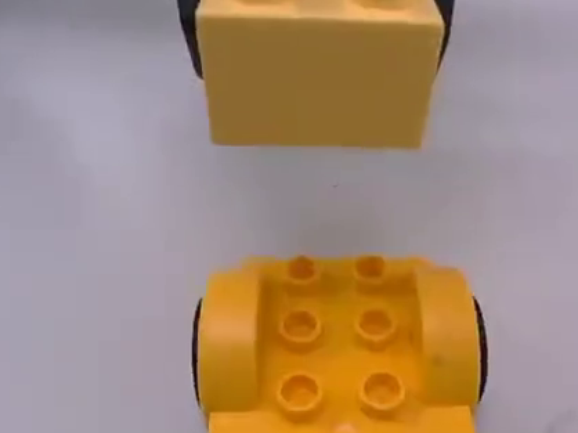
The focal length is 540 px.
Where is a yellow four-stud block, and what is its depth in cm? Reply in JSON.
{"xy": [317, 80], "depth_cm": 7.5}
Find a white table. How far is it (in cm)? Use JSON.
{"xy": [25, 302], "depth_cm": 15.1}
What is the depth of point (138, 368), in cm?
13.7
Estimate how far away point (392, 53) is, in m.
0.07
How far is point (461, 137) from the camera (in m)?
0.21
